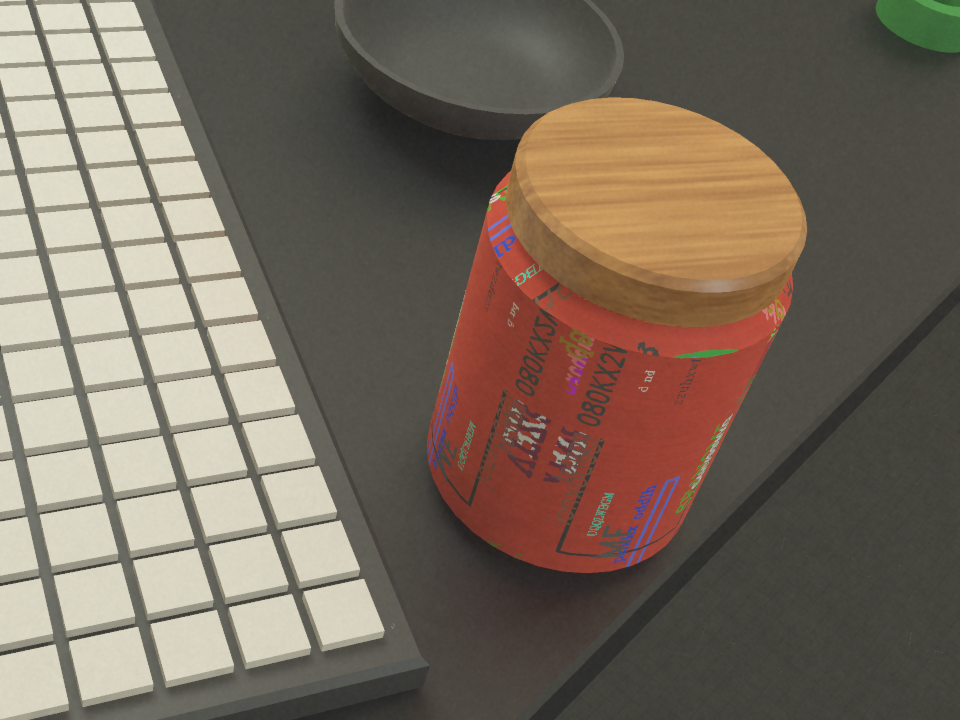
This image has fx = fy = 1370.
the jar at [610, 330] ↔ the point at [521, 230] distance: 32 mm
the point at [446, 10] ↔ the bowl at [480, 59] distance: 28 mm
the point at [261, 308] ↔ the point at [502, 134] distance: 128 mm
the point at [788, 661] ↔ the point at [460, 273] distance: 1184 mm
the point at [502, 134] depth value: 494 mm
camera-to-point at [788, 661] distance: 1534 mm
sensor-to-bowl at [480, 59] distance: 552 mm
